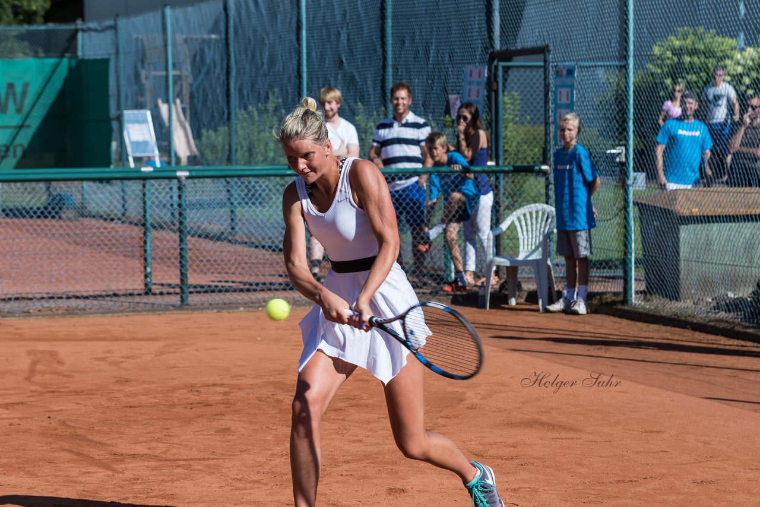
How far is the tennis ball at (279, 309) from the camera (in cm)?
974.2
